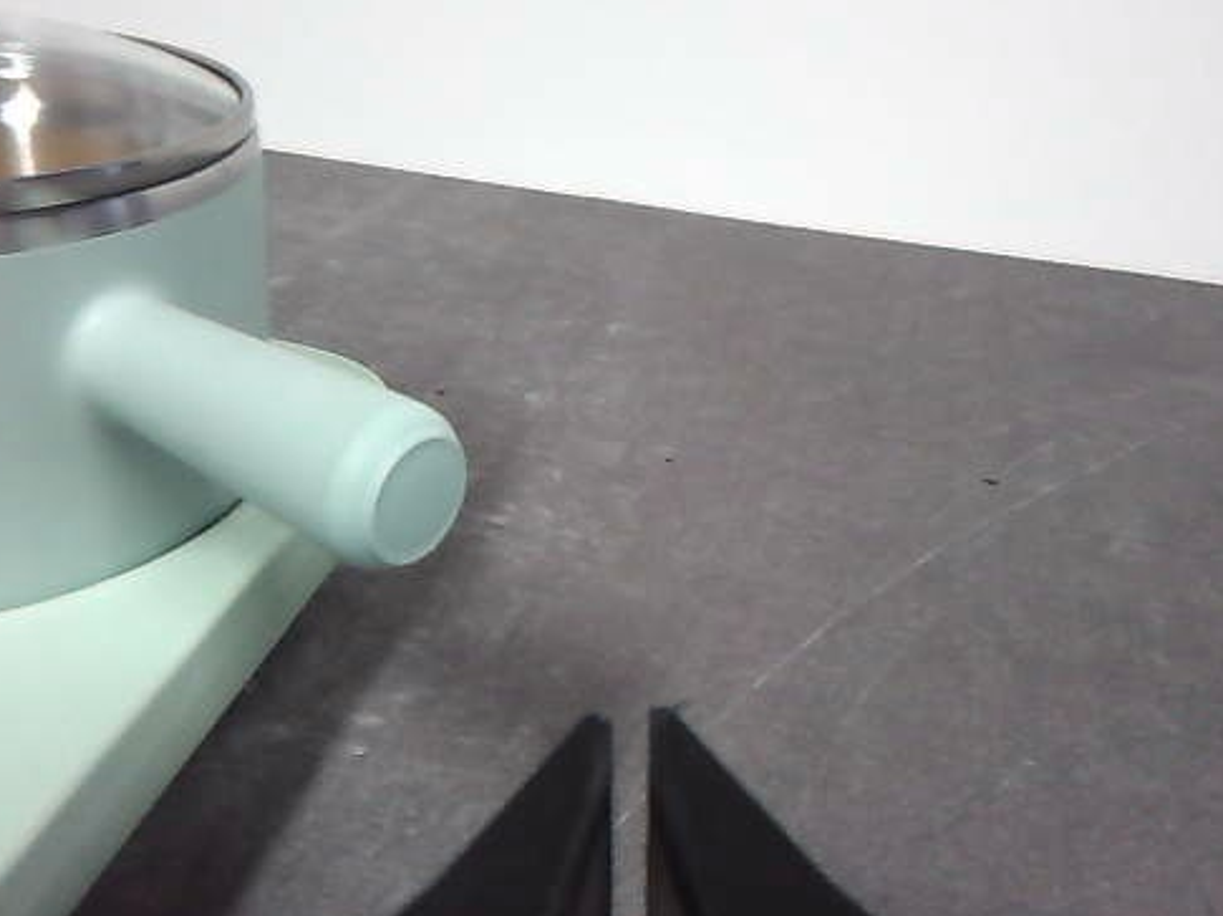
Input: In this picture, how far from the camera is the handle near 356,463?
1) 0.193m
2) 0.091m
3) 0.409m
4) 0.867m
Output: 1) 0.193m
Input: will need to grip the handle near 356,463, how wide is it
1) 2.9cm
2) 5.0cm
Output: 1) 2.9cm
